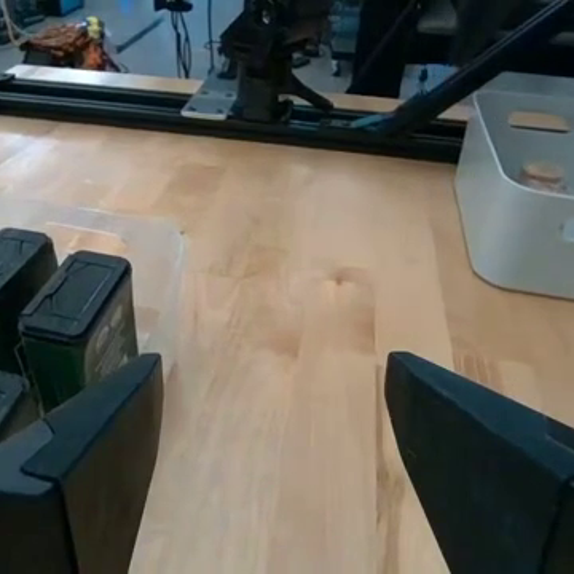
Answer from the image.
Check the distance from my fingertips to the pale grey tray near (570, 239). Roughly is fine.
about 310 mm

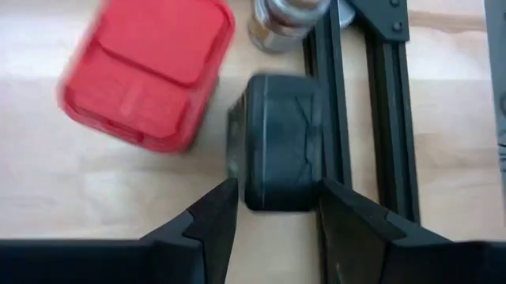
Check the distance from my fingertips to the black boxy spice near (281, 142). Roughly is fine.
about 22 mm

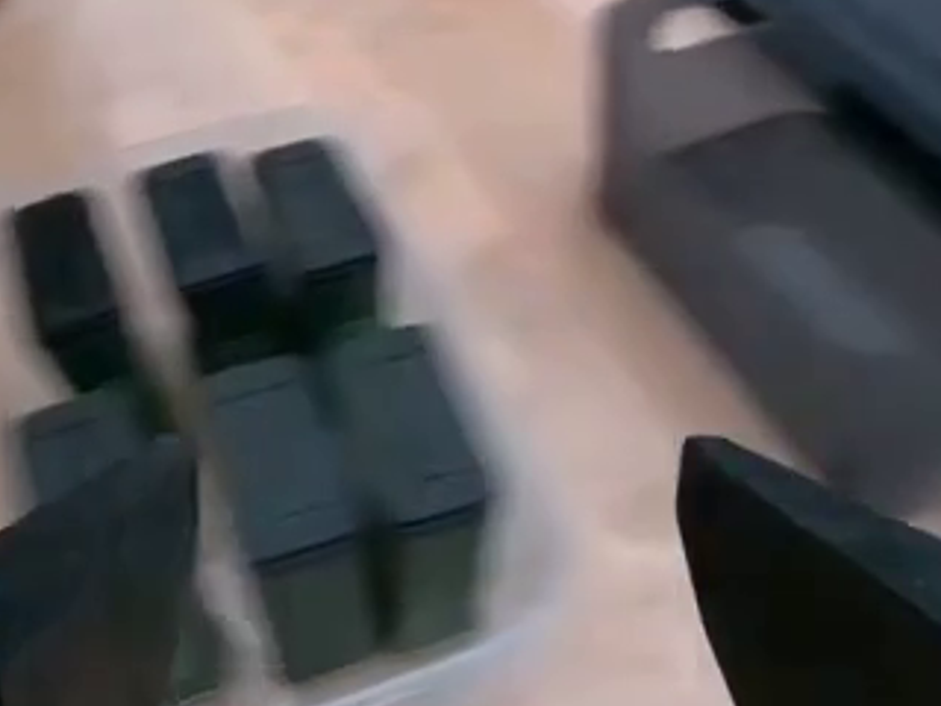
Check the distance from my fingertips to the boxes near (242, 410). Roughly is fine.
about 137 mm

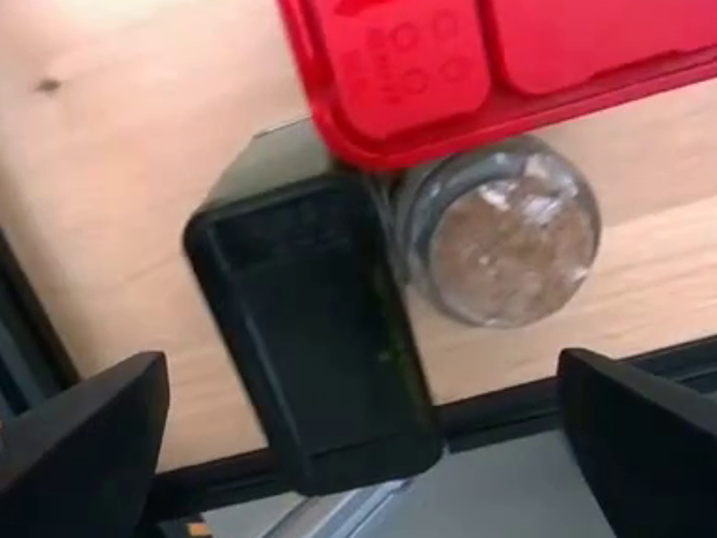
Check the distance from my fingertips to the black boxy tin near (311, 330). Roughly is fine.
about 12 mm

